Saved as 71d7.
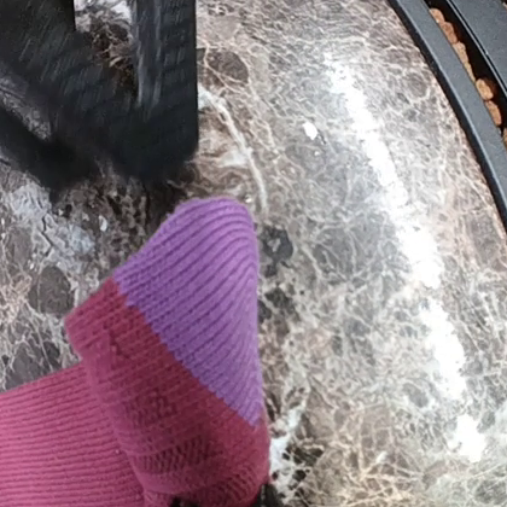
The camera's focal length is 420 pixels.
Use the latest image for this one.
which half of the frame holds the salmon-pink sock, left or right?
left

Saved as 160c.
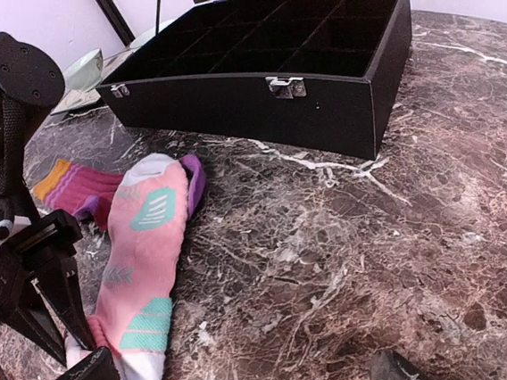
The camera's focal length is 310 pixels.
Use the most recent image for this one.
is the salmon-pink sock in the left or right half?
left

